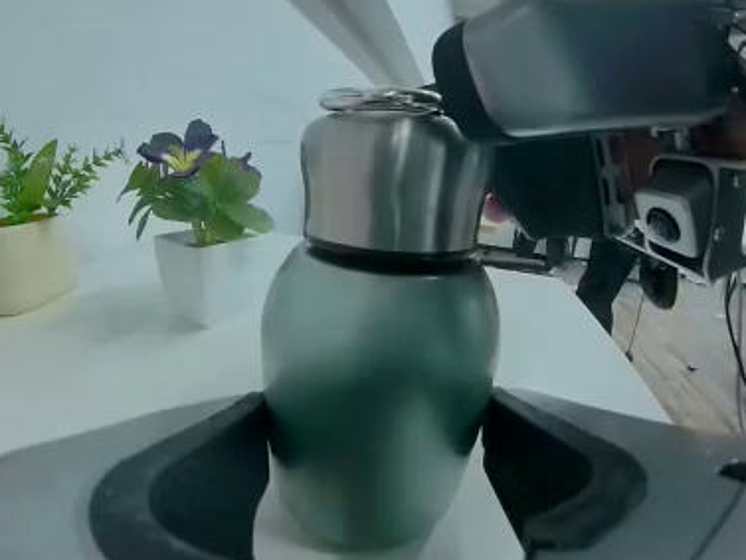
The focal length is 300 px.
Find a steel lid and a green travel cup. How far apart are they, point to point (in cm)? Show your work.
Steel lid: at (378, 171), depth ≈ 5.7 cm
Green travel cup: at (378, 398), depth ≈ 5.9 cm
Gap across the image ≈ 4.7 cm
Depth gap = 5.9 - 5.7 = 0.2 cm
Straight-line distance = sqrt(gap across the image^2 + depth gap^2) = sqrt(4.7^2 + 0.2^2) = 4.7 cm
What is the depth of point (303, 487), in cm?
7.0
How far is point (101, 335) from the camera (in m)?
0.179
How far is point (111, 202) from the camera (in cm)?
34.9
